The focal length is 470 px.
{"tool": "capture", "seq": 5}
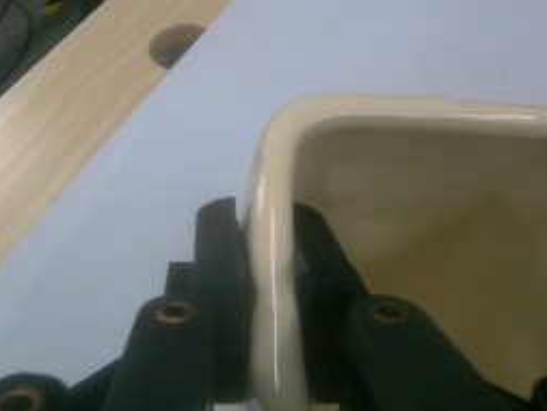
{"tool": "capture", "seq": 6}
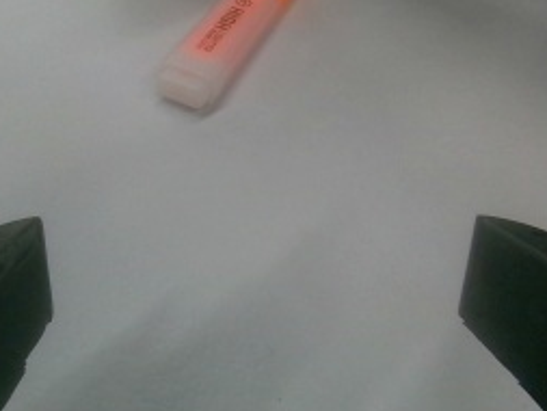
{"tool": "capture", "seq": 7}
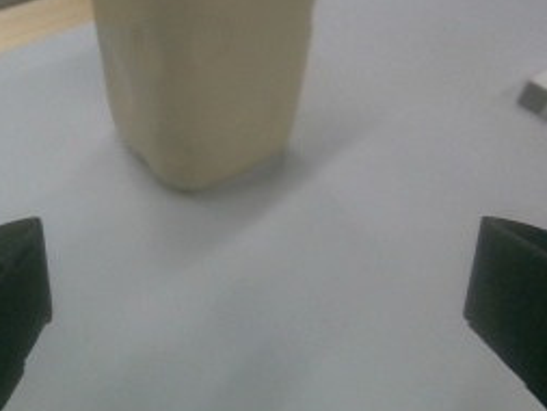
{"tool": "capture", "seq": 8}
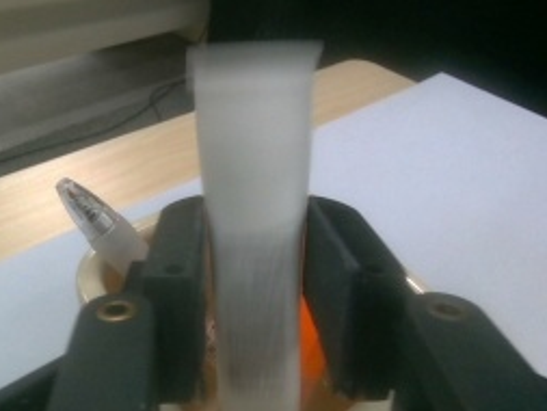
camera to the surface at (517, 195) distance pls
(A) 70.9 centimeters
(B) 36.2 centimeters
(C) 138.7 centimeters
(B) 36.2 centimeters
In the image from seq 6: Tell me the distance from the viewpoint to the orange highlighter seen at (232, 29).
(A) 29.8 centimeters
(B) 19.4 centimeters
(B) 19.4 centimeters
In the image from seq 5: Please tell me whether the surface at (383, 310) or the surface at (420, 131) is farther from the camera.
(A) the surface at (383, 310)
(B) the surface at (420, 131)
(B) the surface at (420, 131)
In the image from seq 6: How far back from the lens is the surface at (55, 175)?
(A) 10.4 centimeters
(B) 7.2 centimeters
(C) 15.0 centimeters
(C) 15.0 centimeters
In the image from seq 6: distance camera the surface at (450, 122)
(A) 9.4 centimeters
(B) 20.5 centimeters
(B) 20.5 centimeters
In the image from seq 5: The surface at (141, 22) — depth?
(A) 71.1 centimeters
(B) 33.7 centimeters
(B) 33.7 centimeters
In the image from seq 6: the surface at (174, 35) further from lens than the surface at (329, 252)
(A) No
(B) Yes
(B) Yes
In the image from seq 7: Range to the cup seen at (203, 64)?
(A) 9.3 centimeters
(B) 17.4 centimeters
(B) 17.4 centimeters
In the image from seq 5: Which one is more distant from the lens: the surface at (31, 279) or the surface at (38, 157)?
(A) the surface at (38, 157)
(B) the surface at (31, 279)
(A) the surface at (38, 157)
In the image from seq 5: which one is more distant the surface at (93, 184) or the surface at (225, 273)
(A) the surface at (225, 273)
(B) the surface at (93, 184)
(B) the surface at (93, 184)
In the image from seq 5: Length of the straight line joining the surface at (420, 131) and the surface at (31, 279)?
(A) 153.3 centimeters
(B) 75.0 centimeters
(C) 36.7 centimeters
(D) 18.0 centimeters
(D) 18.0 centimeters
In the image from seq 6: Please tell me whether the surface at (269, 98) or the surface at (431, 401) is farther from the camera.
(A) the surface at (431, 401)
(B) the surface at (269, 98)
(B) the surface at (269, 98)
